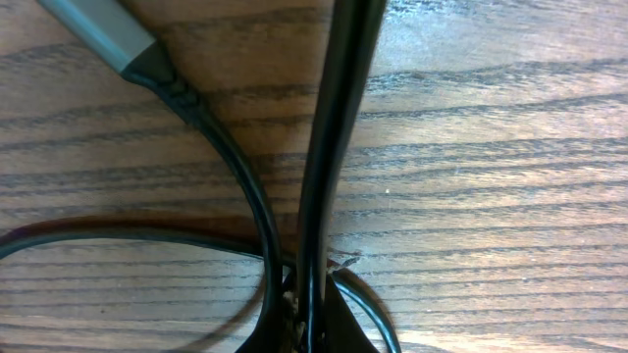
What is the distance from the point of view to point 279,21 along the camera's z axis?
2.65 inches

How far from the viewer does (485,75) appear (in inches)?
2.94

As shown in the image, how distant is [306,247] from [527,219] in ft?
0.216

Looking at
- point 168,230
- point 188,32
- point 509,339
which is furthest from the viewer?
point 509,339

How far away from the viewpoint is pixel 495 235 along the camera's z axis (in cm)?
9.5

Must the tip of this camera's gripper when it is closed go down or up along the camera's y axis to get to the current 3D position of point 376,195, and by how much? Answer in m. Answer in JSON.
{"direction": "up", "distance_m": 0.029}

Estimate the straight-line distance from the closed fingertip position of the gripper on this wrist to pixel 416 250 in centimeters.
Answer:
3.4

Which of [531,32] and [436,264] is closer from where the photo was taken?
[531,32]

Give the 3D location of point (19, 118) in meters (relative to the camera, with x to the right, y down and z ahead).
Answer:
(-0.069, -0.014, 0.073)

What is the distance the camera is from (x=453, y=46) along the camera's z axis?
7.2cm

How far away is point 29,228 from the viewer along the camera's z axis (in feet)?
0.281

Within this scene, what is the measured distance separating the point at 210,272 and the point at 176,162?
0.036 metres

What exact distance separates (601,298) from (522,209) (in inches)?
2.16

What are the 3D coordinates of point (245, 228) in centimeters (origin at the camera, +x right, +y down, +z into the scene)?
(-1.9, 1.4, 8.9)

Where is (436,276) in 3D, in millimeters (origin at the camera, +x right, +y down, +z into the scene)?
(39, 31, 101)

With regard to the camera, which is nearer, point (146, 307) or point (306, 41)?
point (306, 41)

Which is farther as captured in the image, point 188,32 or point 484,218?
point 484,218

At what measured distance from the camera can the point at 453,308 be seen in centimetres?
10.8

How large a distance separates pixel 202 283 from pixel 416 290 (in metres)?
0.068

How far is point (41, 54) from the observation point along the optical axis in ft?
0.222

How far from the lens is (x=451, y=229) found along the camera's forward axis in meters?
0.094

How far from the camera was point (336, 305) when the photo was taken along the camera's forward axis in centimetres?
7.2

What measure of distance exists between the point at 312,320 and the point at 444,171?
0.168 feet

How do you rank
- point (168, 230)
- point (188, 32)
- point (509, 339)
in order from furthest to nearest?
point (509, 339) → point (168, 230) → point (188, 32)

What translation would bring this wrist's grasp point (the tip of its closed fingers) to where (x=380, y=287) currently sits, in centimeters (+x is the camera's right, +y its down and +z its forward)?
(2.2, 0.2, 0.7)

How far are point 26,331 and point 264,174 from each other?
0.097m

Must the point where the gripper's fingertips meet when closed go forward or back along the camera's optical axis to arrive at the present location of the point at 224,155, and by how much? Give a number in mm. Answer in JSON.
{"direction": "back", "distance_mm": 18}
